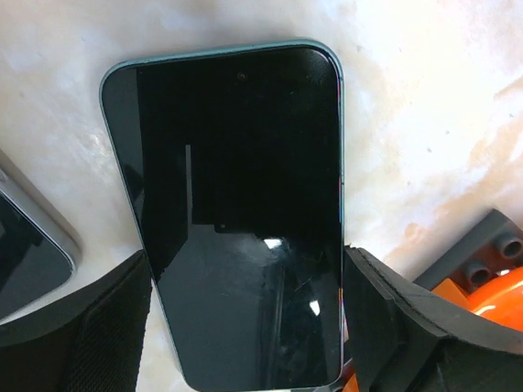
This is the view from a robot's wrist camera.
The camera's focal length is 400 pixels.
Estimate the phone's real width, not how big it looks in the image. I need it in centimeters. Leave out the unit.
7.0
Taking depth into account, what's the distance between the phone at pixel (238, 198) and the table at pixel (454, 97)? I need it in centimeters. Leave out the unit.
8.2
